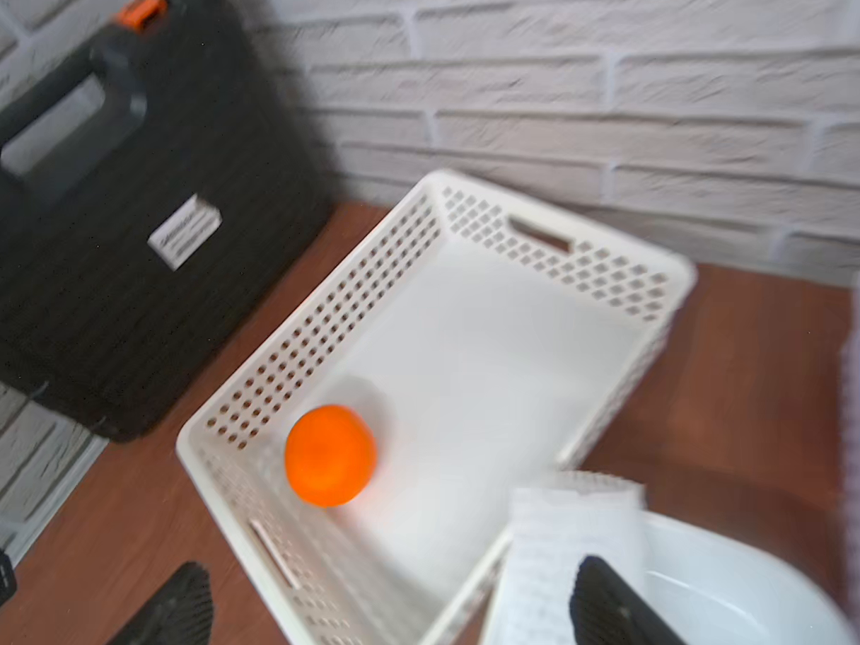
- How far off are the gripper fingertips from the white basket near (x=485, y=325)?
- About 36.3 centimetres.
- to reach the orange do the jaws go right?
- No.
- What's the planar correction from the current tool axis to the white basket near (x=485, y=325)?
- 8.2 centimetres right and 11.8 centimetres down.
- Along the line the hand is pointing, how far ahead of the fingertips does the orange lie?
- About 22.9 centimetres.
